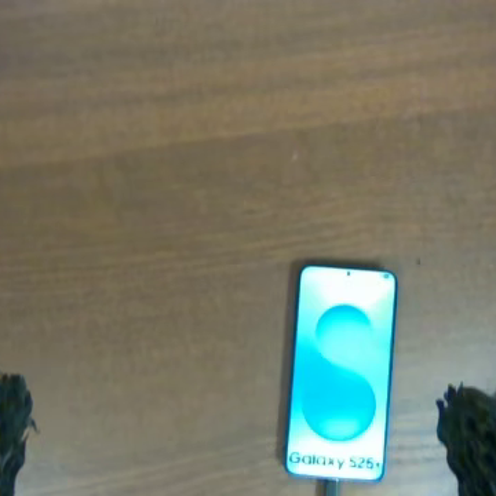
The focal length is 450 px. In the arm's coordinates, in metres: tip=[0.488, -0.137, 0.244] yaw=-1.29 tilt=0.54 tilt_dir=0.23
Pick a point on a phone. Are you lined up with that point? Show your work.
Phone: at (346, 305)
Spot straight below the gripper: (234, 318)
Error right in the picture ≈ 0.085 m
Error up in the picture ≈ 0.011 m
Picture right, in the arm's axes = (cos(yaw), sin(yaw)) = (cos(-1.29), sin(-1.29)) = (0.277, -0.961)
Picture up, in the arm's axes = (-sin(yaw), cos(yaw)) = (0.961, 0.277)
Move = error right × picture right + error up × picture up = 0.085 × (0.277, -0.961) + 0.011 × (0.961, 0.277) = (0.034, -0.079) m
Target = tip + move = (0.488, -0.137) + (0.034, -0.079) = (0.522, -0.216) m
Length of the move = √(0.034² + (-0.079)²) = 0.086 m
Lined up (within 0.02 m)? 0.086 ≥ 0.02, so no
